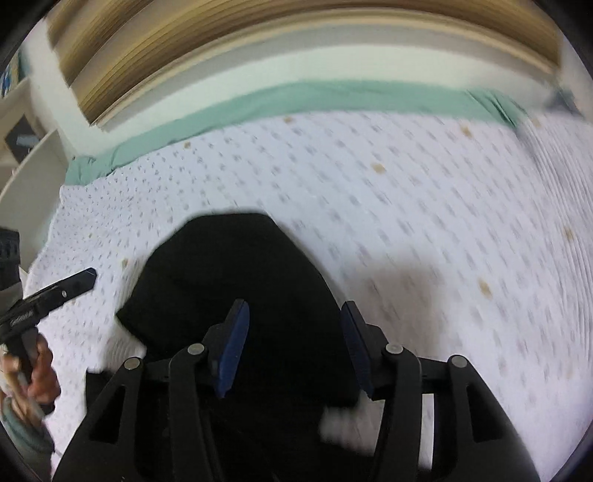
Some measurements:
Operator: am i right that the point at [243, 287] is further from camera than the point at [320, 188]
Robot: no
Operator: farther from camera: the point at [358, 239] than the point at [404, 355]?
Robot: yes
Operator: What's the distance to the point at [424, 140] from the camera position? Answer in a sentence.
Robot: Along the camera's viewing axis, the point at [424, 140] is 12.7 inches out.
Operator: which one is more distant the point at [417, 155] or the point at [353, 267]
Answer in a sentence.
Robot: Given the point at [417, 155] and the point at [353, 267], the farther one from the lens is the point at [417, 155].
